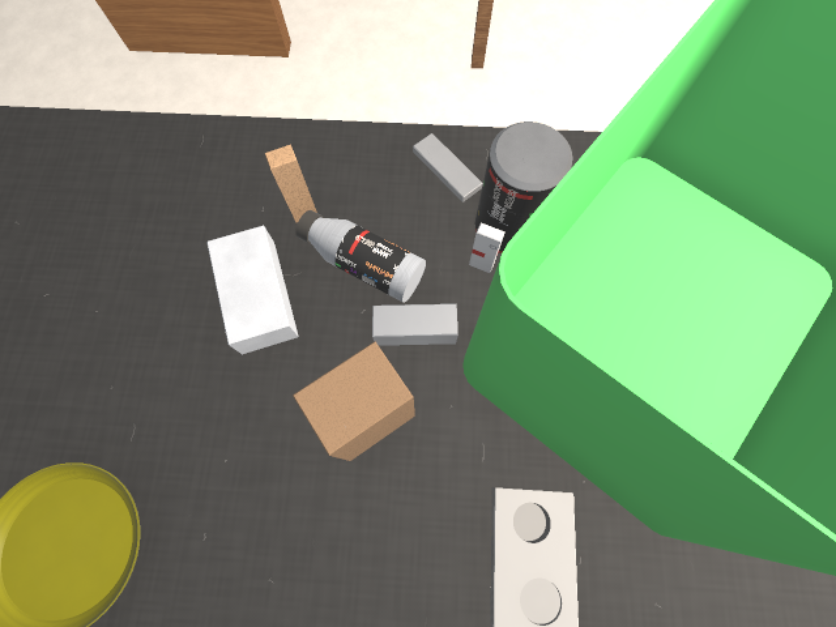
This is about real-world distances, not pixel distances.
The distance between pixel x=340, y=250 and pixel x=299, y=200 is 7.1 cm.
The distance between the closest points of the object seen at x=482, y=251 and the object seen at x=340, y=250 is 4.4 cm.
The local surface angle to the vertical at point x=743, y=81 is 0 degrees.
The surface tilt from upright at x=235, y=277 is 90 degrees.
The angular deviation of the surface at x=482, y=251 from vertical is 0 degrees.
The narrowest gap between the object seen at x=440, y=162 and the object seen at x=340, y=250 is 8.8 cm.
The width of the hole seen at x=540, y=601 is 3.3 cm.
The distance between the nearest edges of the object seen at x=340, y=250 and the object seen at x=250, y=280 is 2.5 cm.
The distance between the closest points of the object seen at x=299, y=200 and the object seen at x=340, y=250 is 0.9 cm.
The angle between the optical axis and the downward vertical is 19 degrees.
